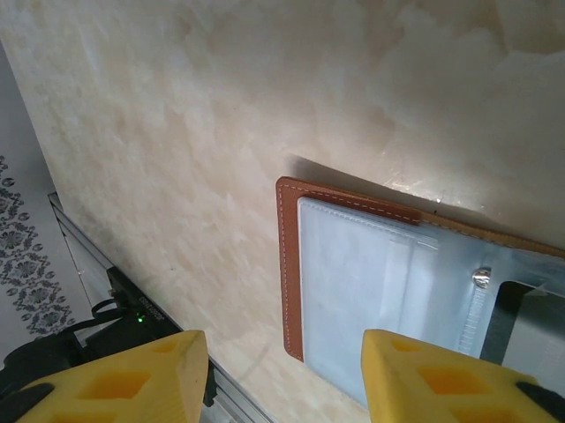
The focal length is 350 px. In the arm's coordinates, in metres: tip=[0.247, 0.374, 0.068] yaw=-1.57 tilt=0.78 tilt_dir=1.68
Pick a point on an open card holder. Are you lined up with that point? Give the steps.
Open card holder: pixel (353, 264)
Where the gripper would land if lowered vertically: (371, 272)
Error right in the image ≈ -0.008 m
Error up in the image ≈ -0.001 m
Image right, in the arm's axes = (cos(yaw), sin(yaw)) = (cos(-1.57), sin(-1.57)) = (0.001, -1.000)
Image up, in the arm's axes = (-sin(yaw), cos(yaw)) = (1.000, 0.001)
Move = error right · image right + error up · image up = -0.008 · (0.001, -1.000) + (-0.001) · (1.000, 0.001) = (-0.001, 0.008) m
New position = tip + move = (0.247, 0.374) + (-0.001, 0.008) = (0.246, 0.382) m
Distance to move = √((-0.001)² + 0.008²) = 0.008 m
Lined up (within 0.02 m)? 0.008 < 0.02, so yes
